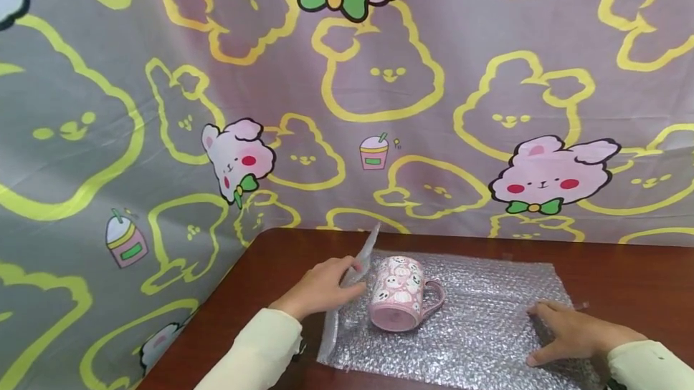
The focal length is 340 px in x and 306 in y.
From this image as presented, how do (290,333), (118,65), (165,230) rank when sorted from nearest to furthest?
(290,333)
(118,65)
(165,230)

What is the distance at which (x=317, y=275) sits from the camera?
0.50 metres

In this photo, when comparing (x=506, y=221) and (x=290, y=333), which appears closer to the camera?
(x=290, y=333)

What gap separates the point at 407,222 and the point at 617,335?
1.468ft

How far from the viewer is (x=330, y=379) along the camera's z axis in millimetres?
490

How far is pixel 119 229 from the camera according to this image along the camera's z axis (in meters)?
0.44

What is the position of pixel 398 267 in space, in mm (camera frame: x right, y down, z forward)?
(89, 138, 565)

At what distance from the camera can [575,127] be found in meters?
0.50

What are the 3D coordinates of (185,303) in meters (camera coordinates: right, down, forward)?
(-0.284, 0.215, 0.619)

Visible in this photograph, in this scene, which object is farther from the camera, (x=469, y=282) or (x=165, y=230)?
(x=469, y=282)

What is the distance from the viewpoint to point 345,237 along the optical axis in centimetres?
90.8

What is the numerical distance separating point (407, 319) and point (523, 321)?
19.8cm

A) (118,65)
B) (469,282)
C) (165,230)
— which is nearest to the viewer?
(118,65)

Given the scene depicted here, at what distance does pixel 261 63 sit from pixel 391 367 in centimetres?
58.4

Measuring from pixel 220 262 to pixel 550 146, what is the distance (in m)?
0.66

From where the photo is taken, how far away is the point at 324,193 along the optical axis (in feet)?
2.52

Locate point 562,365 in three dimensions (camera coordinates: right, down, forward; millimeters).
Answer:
(315, 277, 445)

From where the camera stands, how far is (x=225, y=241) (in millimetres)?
707

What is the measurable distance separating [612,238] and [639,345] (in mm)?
381

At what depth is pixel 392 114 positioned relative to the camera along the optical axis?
58.3 centimetres

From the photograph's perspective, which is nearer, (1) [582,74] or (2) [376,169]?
(1) [582,74]

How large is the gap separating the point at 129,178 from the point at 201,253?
20.9 cm

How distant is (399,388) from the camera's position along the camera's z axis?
462 millimetres
